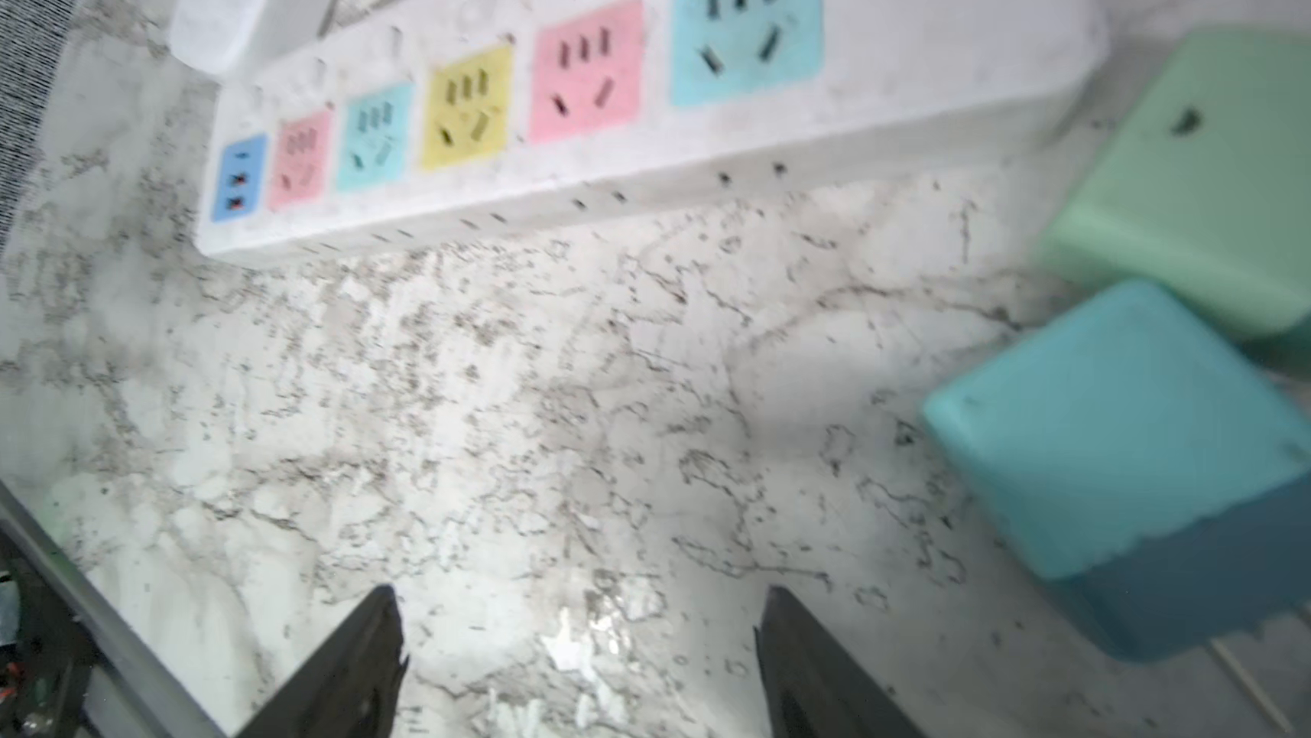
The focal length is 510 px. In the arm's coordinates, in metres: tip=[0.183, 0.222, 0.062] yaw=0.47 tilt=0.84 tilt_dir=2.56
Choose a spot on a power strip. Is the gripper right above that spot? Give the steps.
Power strip: pixel (735, 40)
Where the gripper would land: (683, 573)
Offset right in the picture ~ 0.030 m
Offset up in the picture ~ 0.119 m
Picture right, in the arm's axes = (cos(yaw), sin(yaw)) = (cos(0.47), sin(0.47)) = (0.892, 0.453)
Picture up, in the arm's axes = (-sin(yaw), cos(yaw)) = (-0.453, 0.892)
Move = offset right * picture right + offset up * picture up = 0.030 * (0.892, 0.453) + 0.119 * (-0.453, 0.892) = (-0.027, 0.120) m
Target = tip + move = (0.183, 0.222) + (-0.027, 0.120) = (0.156, 0.342) m
Length of the move = sqrt((-0.027)**2 + 0.120**2) = 0.123 m
Lined up (within 0.02 m)? 0.123 >= 0.02, so no
